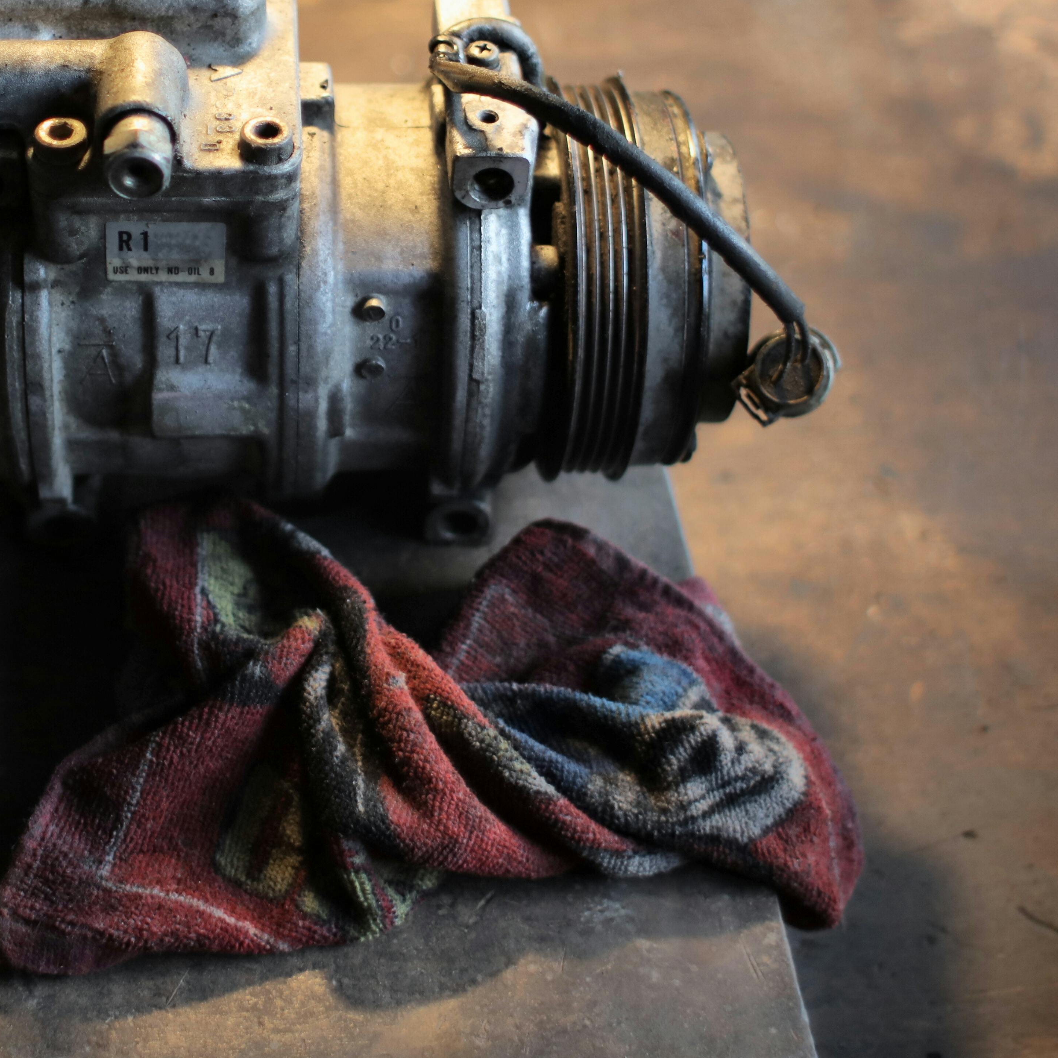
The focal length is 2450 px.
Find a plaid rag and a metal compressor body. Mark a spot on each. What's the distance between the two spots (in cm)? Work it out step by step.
Plaid rag: pixel (412, 752), depth: about 61.6 cm
Metal compressor body: pixel (268, 237), depth: about 61.6 cm
Difference across the image: about 13.4 cm
Depth difference = 61.6 - 61.6 = 0.0 cm
Distance = sqrt(difference across the image^2 + depth difference^2) = sqrt(13.4^2 + 0.0^2) = 13.4 cm
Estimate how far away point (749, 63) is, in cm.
102.2
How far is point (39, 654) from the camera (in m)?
0.678
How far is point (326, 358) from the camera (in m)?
0.645
